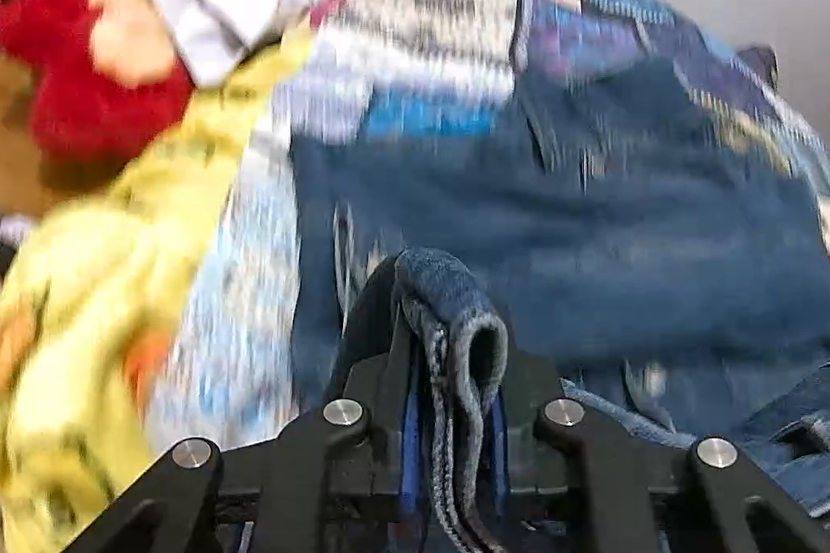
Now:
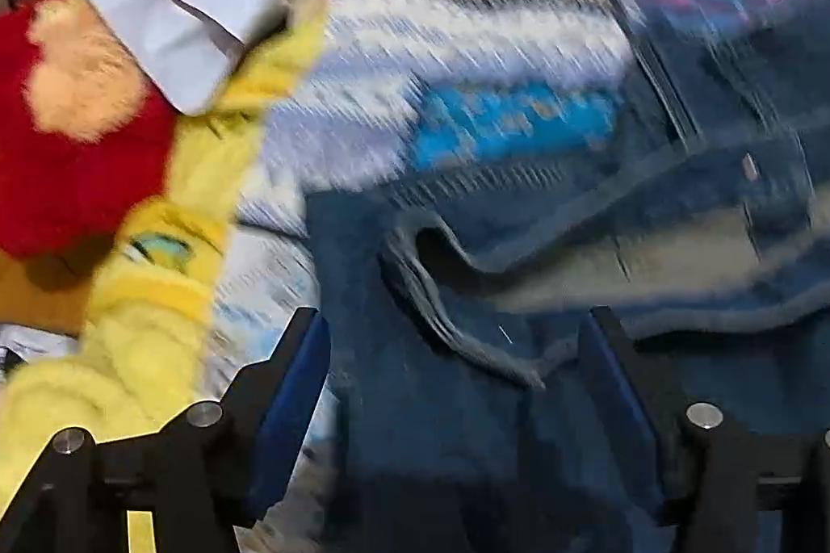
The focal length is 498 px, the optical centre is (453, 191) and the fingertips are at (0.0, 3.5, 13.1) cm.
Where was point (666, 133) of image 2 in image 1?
[530, 139]
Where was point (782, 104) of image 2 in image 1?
[618, 130]
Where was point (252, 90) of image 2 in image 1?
[256, 76]
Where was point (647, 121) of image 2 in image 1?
[516, 128]
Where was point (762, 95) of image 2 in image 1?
[604, 125]
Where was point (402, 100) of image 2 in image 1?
[360, 95]
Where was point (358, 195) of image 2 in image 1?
[324, 144]
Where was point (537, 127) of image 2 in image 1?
[444, 124]
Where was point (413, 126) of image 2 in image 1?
[365, 111]
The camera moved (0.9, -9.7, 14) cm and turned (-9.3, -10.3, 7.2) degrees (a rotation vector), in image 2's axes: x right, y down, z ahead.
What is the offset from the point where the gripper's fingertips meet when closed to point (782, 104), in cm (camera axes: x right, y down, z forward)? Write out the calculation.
Same point in image 1: (618, 130)
Lens distortion: too large to triangulate
Estimated depth ≈ 24.8 cm
Right of the camera ≈ 19.8 cm
Down from the camera ≈ -5.2 cm
From the fingertips = (right, down, depth) - fingertips = (19.8, -5.2, 24.8) - (0.0, 3.5, 13.1) = (19.8, -8.7, 11.7) cm
Is that point where the fingertips would close? no
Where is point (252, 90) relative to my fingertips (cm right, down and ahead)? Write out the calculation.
Same point in image 1: (256, 76)
Lens distortion: too large to triangulate
Estimated depth ≈ 33.0 cm
Right of the camera ≈ -14.4 cm
Down from the camera ≈ -7.3 cm
From the fingertips = (right, down, depth) - fingertips = (-14.4, -7.3, 33.0) - (0.0, 3.5, 13.1) = (-14.4, -10.8, 19.9) cm
Is that point where the fingertips would close? no
